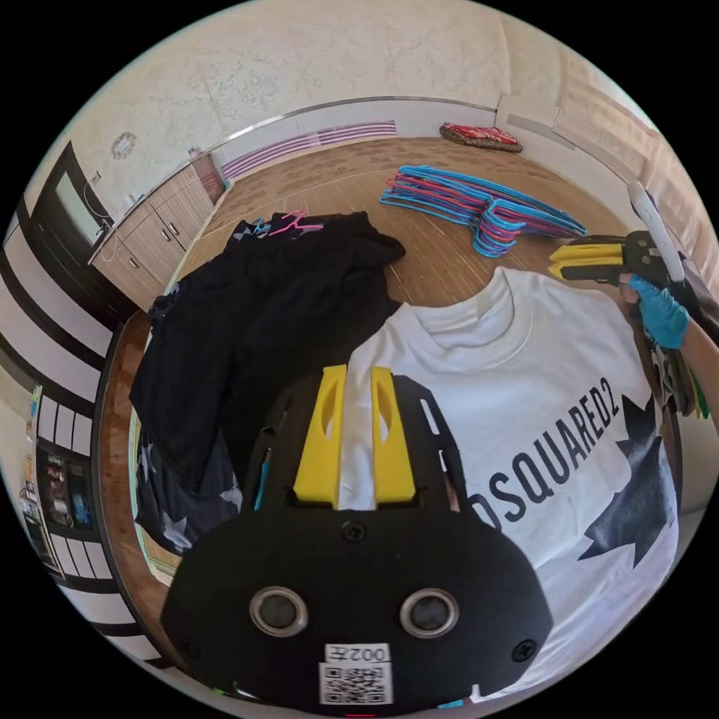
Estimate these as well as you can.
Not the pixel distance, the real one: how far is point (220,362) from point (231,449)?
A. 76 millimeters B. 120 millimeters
B
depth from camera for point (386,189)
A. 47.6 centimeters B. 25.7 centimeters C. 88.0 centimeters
A
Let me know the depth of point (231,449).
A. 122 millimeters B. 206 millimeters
B
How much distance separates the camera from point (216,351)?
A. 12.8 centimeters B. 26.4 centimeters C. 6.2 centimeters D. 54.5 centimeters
B
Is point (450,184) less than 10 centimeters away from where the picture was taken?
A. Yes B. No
B
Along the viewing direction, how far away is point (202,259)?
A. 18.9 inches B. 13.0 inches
A
